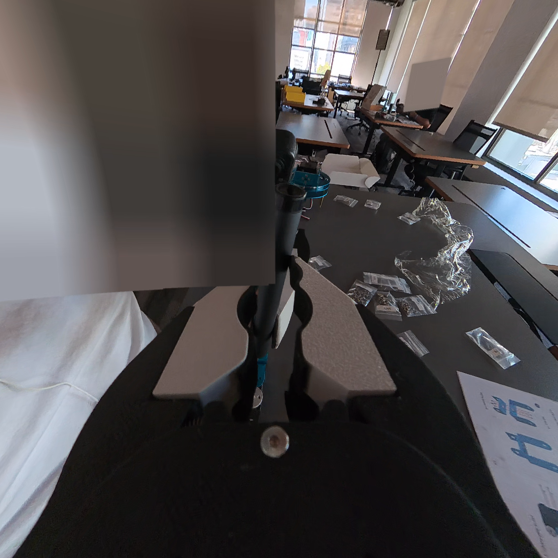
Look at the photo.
Pixel (346, 145) — depth?
=> The image puts pixel (346, 145) at a depth of 230.0 cm.
Depth reading at pixel (64, 439)?
=> In this image, the depth of pixel (64, 439) is roughly 18.7 cm.
What's nearer the camera in this picture, pixel (442, 557) or pixel (297, 248)?
=> Comparing pixel (442, 557) and pixel (297, 248), the smaller distance from the camera belongs to pixel (442, 557).
Q: distance between pixel (439, 391) and pixel (346, 145)?
=> The distance of pixel (439, 391) from pixel (346, 145) is about 268.0 cm.
How long would a straight line from pixel (341, 355) to pixel (535, 107) be?
=> The distance separating pixel (341, 355) and pixel (535, 107) is roughly 531.7 cm.
Is pixel (535, 107) nearer to the camera than pixel (341, 355), or the other way round?
=> Of pixel (341, 355) and pixel (535, 107), nearest the camera position is pixel (341, 355).
